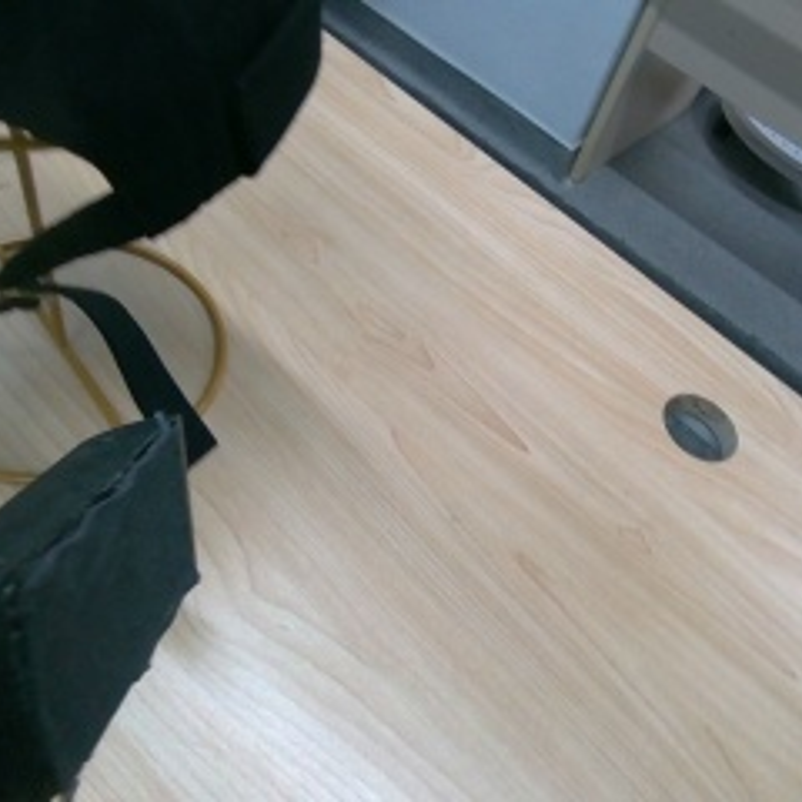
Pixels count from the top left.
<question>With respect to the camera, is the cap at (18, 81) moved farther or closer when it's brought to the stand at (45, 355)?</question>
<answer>Farther</answer>
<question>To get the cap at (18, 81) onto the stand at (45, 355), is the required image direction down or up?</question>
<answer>Down</answer>
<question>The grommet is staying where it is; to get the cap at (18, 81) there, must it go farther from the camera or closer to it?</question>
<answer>Farther</answer>
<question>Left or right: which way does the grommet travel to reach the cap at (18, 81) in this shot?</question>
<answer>Left</answer>
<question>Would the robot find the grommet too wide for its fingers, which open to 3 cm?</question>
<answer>Yes</answer>
